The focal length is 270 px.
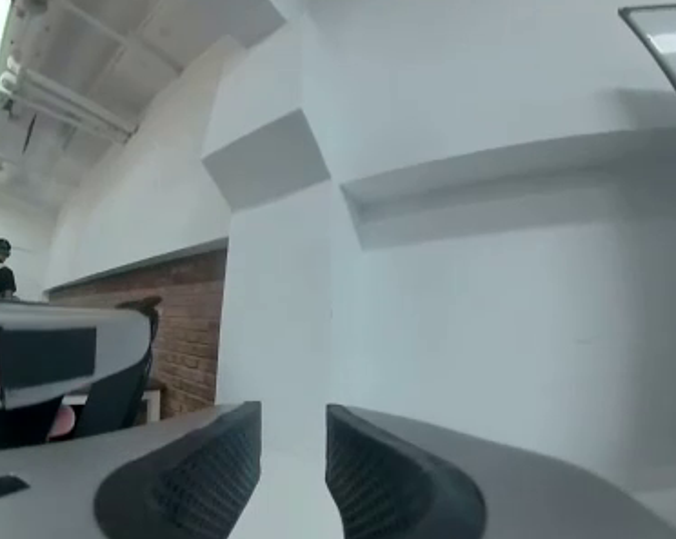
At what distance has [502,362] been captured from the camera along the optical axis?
61.2cm

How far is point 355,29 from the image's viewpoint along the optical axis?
0.867 m

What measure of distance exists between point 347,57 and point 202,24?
1514 millimetres

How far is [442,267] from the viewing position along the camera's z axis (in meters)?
0.731

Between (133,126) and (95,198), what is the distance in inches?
36.98

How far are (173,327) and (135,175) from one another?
51.17 inches

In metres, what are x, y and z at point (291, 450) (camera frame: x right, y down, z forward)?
(-0.103, 0.442, 0.589)

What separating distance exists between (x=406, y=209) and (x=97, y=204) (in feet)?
9.702

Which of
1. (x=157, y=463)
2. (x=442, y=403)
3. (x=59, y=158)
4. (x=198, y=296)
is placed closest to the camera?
(x=157, y=463)

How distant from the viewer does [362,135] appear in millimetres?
749

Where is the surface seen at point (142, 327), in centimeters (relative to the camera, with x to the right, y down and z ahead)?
(-9.0, 2.8, 10.8)

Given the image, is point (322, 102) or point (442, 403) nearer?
point (442, 403)

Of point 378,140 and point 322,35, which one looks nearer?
point 378,140

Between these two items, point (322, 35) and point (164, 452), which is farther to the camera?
point (322, 35)

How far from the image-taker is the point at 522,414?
0.559 meters

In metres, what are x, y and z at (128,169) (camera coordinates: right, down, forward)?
(-1.727, -0.849, 1.823)

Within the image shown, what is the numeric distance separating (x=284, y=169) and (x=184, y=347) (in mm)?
990

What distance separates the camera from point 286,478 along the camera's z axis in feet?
1.898

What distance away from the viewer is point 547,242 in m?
0.620

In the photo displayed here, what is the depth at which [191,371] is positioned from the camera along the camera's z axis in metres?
1.116

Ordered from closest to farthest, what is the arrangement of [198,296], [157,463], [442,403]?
[157,463] → [442,403] → [198,296]

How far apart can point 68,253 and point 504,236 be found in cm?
419.5

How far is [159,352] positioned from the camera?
1270mm
